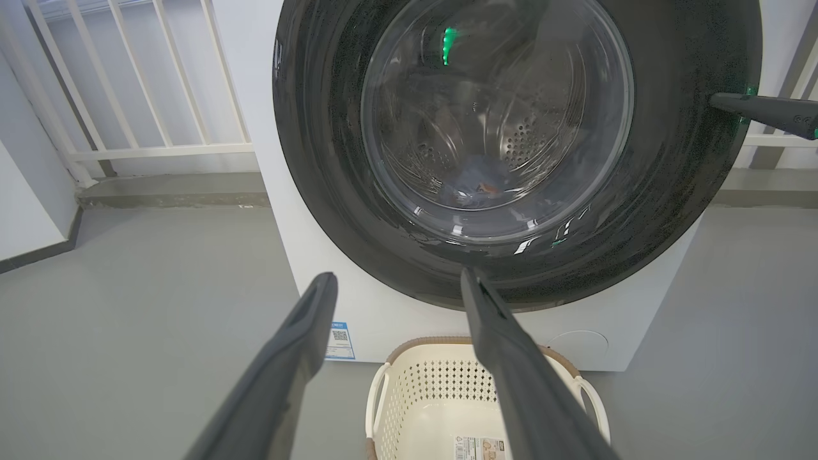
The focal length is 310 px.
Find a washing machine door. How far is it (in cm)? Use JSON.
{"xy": [319, 159], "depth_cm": 36.2}
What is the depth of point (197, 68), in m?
1.014
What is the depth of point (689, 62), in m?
0.263
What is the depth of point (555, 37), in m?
0.310
